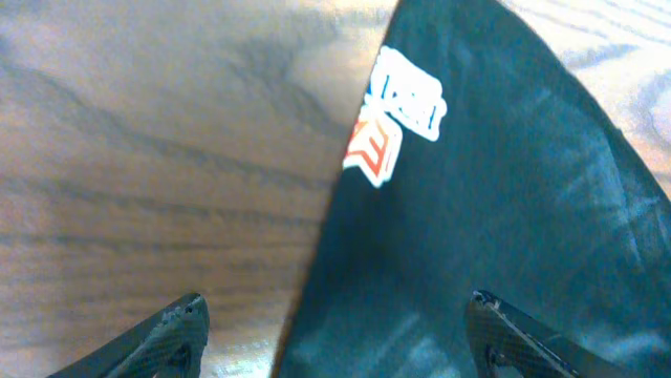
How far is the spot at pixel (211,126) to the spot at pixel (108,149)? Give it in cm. about 3.0 centimetres
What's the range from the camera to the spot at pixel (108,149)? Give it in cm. about 10.1 centimetres
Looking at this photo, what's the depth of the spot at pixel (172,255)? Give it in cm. about 10.4 centimetres
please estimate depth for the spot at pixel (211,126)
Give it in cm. about 11.2 centimetres
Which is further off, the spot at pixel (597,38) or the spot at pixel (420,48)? the spot at pixel (597,38)
